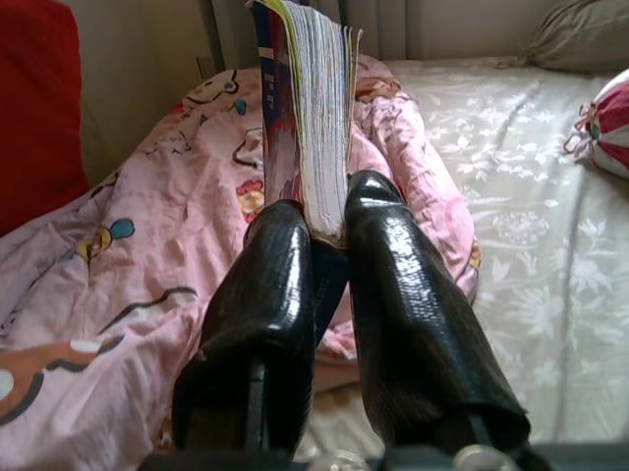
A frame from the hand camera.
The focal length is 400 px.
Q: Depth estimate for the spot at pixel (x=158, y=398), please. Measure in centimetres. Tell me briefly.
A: The depth of the spot at pixel (x=158, y=398) is 41.1 centimetres.
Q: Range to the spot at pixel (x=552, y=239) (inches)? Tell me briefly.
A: From the viewpoint of this photo, the spot at pixel (x=552, y=239) is 24.0 inches away.
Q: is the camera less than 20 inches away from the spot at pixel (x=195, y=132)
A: No.
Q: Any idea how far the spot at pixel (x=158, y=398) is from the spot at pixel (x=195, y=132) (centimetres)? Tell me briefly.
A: The spot at pixel (x=158, y=398) and the spot at pixel (x=195, y=132) are 69.9 centimetres apart.
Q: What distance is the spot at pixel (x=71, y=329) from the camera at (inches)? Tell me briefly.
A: Along the camera's viewing axis, the spot at pixel (x=71, y=329) is 21.3 inches out.
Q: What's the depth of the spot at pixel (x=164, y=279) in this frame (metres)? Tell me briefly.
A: The camera sees the spot at pixel (x=164, y=279) at a depth of 0.596 metres.
